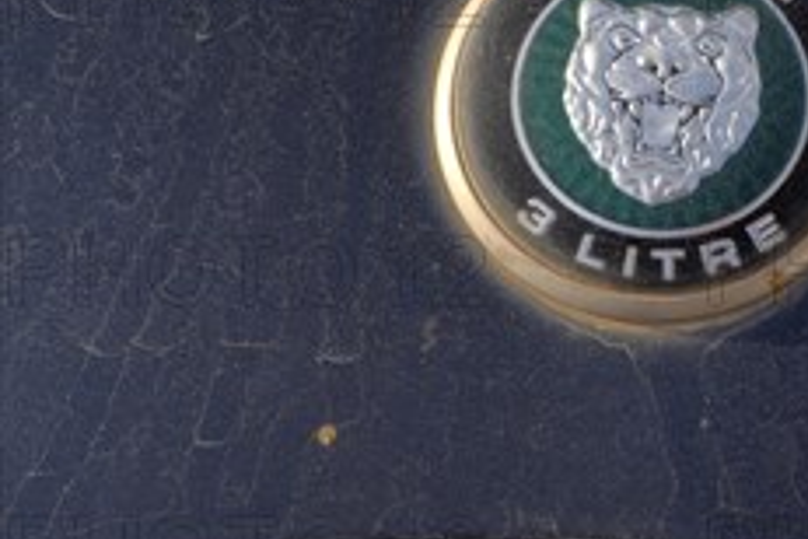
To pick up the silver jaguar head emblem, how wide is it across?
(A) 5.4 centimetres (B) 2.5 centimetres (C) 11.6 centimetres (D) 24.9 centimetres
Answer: B
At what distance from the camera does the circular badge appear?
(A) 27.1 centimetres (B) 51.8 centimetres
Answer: B
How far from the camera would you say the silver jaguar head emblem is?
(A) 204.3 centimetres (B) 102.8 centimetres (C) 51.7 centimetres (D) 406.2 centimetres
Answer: C
